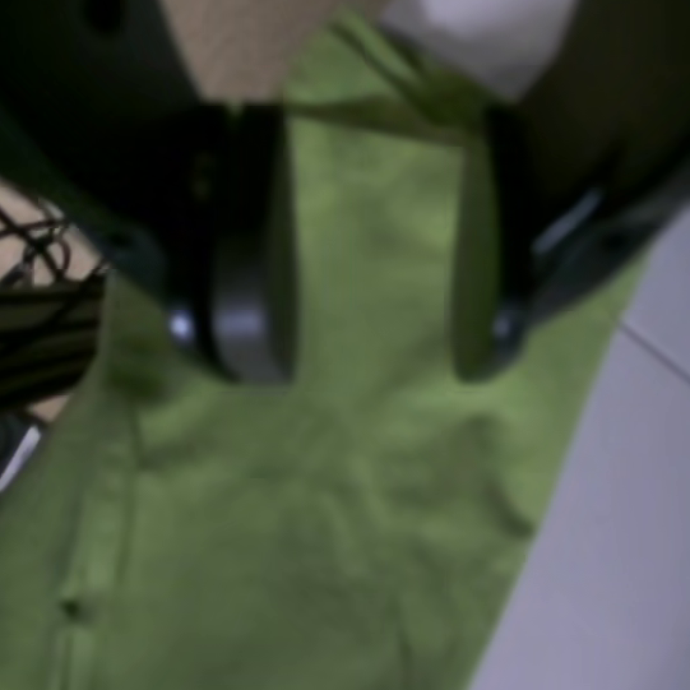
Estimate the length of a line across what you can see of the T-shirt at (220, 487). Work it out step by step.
Physical size ≈ 13.9 cm
Edge pixels: (75, 397), (482, 652)
Apparent size = √((482 − 75)² + (652 − 397)²) = 480 px
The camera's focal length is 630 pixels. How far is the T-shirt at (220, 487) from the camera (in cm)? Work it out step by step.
Depth = focal length × physical size ÷ apparent size = 630 × 13.9 ÷ 480 = 18.2 cm
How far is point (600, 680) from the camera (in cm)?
19.4
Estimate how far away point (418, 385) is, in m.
0.198
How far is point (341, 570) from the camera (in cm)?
19.6
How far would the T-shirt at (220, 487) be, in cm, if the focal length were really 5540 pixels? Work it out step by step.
Depth = focal length × physical size ÷ apparent size = 5540 × 13.9 ÷ 480 = 160.4 cm
